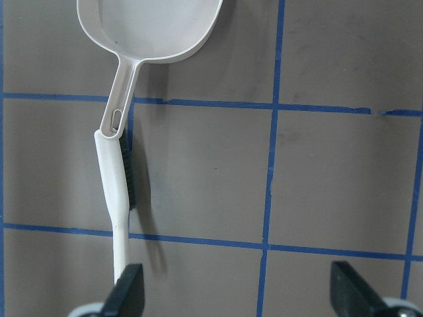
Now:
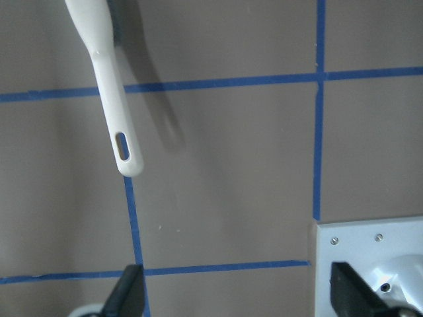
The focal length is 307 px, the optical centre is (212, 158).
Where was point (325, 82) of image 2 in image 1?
[268, 250]
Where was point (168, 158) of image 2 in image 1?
[155, 284]
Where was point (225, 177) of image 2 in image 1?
[193, 305]
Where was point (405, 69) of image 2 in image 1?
[326, 250]
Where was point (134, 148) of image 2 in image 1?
hidden
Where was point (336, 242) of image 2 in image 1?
out of view
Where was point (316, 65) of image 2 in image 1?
[262, 238]
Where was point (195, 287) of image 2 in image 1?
out of view
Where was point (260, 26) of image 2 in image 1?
[226, 209]
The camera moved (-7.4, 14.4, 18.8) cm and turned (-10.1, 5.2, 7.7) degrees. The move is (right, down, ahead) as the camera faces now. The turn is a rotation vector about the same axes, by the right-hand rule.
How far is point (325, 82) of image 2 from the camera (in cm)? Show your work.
Match in image 1: (268, 250)
Lens distortion: small
Without the rotation = (268, 250) rotated by (10.1, -5.2, -7.7) degrees = (246, 187)
Disparity in y = 187 − 82 = 105 px
Pixels from centre = 187 − 158 = 29 px
Depth = (focal length × move down − pixels from centre × move ahead) / disparity = (307 × 14.4 − 29 × 18.8) / 105 = (4420.8 − 545.2) / 105 = 3875.6 / 105 = 36.9 cm
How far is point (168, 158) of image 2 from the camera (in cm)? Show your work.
Match in image 1: (155, 284)
Lens distortion: small
Without the rotation = (155, 284) rotated by (10.1, -5.2, -7.7) degrees = (143, 234)
Disparity in y = 234 − 158 = 76 px
Pixels from centre = 234 − 158 = 76 px
Depth = (focal length × move down − pixels from centre × move ahead) / disparity = (307 × 14.4 − 76 × 18.8) / 76 = (4420.8 − 1428.8) / 76 = 2992 / 76 = 39.4 cm
